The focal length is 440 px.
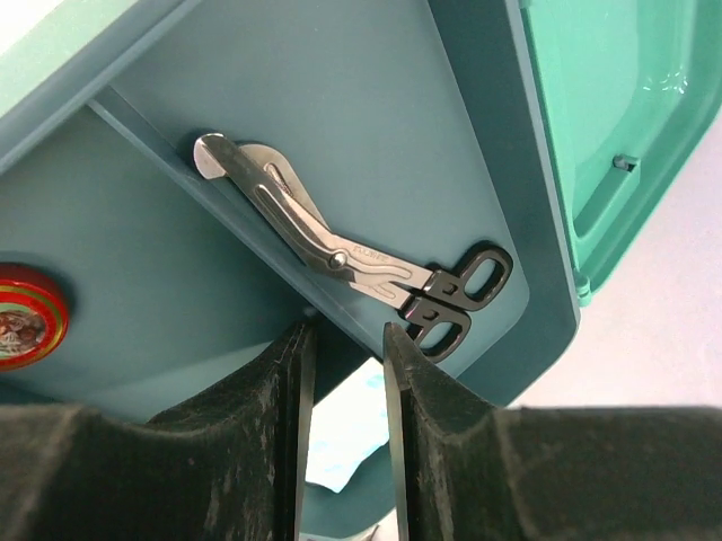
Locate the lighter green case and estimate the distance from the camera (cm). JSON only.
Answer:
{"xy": [609, 113], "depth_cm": 22.3}

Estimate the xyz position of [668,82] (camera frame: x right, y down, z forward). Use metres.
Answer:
(0.174, -0.110, 0.250)

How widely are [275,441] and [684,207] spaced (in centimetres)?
30.4

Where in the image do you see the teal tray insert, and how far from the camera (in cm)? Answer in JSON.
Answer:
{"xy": [340, 102], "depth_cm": 11.4}

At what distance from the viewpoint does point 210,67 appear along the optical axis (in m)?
0.093

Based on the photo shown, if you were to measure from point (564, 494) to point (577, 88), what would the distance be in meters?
0.209

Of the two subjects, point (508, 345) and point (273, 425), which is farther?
point (508, 345)

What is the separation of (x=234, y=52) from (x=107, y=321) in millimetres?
73

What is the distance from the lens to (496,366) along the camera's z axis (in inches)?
8.94

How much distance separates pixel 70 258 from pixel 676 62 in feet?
0.996

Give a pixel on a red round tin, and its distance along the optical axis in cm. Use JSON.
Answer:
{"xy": [25, 319], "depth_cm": 9.7}

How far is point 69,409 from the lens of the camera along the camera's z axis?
34 millimetres

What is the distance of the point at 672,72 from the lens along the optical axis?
0.248 metres

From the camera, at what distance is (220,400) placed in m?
0.081

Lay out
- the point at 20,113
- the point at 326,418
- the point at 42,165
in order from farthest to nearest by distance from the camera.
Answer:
the point at 326,418, the point at 42,165, the point at 20,113

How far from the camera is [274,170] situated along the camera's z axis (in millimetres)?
112

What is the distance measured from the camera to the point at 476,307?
195 mm

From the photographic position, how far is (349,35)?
0.348ft

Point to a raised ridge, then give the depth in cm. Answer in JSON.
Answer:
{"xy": [148, 145], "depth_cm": 8.7}

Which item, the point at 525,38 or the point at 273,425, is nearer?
the point at 273,425

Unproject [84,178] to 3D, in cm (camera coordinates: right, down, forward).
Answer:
(-5.9, -2.0, 9.3)
